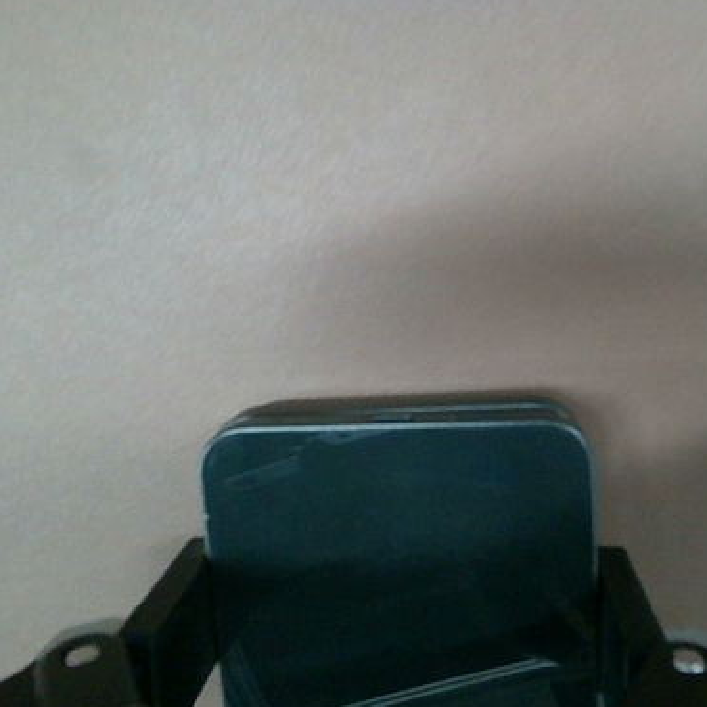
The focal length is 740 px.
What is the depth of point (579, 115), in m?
0.146
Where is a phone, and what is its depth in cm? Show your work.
Position in the image: (401, 545)
Edges: (213, 578), (594, 578)
Span in the image = 594 − 213 = 381 px
Real span ≈ 7.1 cm
Distance = focal length × real span / span in the image = 740 × 7.1 / 381 = 13.8 cm
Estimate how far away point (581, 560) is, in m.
0.136
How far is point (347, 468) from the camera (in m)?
0.136
